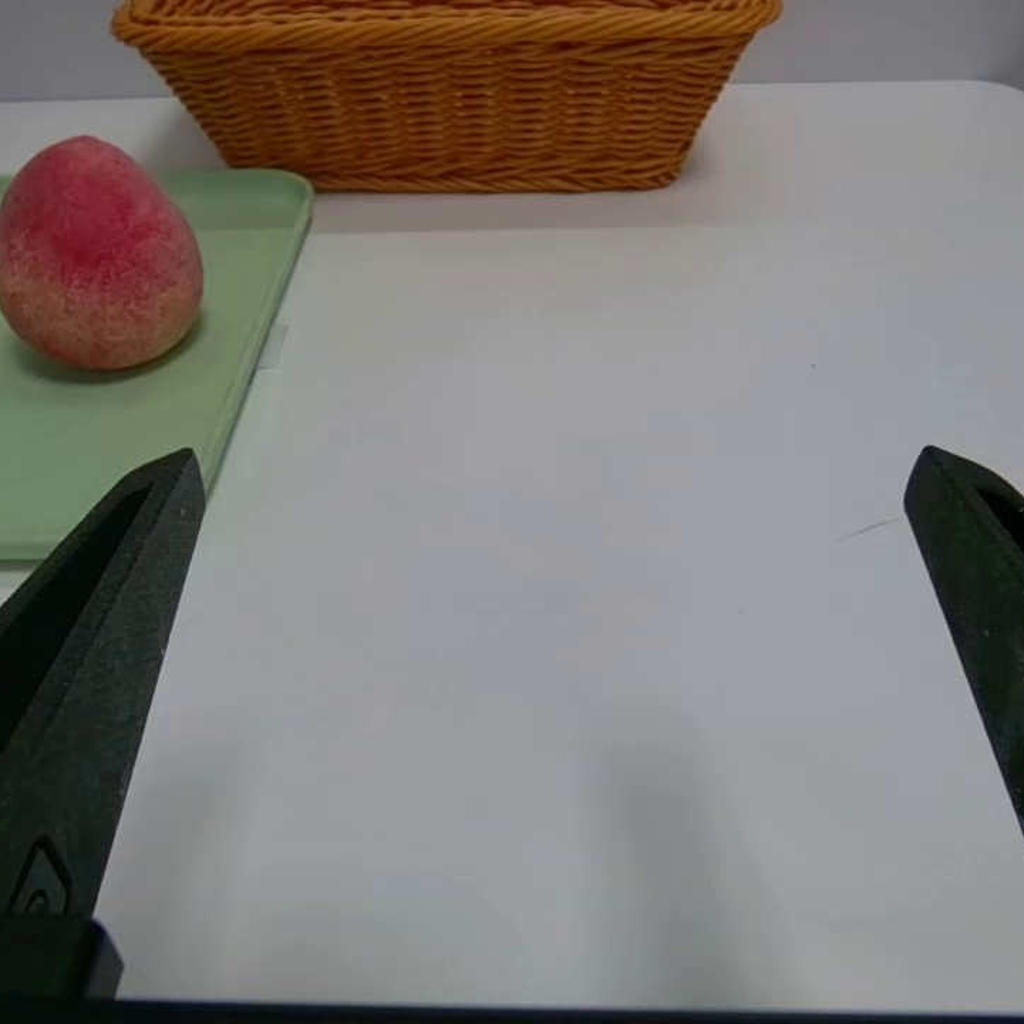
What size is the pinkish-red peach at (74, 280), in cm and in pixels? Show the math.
Physical span ≈ 7.0 cm
Edge pixels: (19, 336), (163, 192)
Span in pixels = √((163 - 19)² + (336 - 192)²) = 204 px
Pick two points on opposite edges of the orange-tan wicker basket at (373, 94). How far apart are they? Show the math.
Physical span ≈ 24.2 cm
Edge pixels: (178, 96), (716, 96)
Span in pixels = 716 - 178 = 538 px
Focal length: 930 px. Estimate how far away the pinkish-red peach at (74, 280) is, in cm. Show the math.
Depth = focal length · physical span / span in pixels = 930 · 7.0 / 204 = 31.9 cm
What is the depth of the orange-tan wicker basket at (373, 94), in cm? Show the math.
Depth = focal length · physical span / span in pixels = 930 · 24.2 / 538 = 41.8 cm
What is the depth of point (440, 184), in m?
0.453
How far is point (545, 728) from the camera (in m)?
0.222
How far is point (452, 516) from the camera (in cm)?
28.0
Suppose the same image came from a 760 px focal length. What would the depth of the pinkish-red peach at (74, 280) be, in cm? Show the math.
Depth = focal length · physical span / span in pixels = 760 · 7.0 / 204 = 26.1 cm
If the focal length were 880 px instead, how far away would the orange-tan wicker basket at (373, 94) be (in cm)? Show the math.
Depth = focal length · physical span / span in pixels = 880 · 24.2 / 538 = 39.6 cm
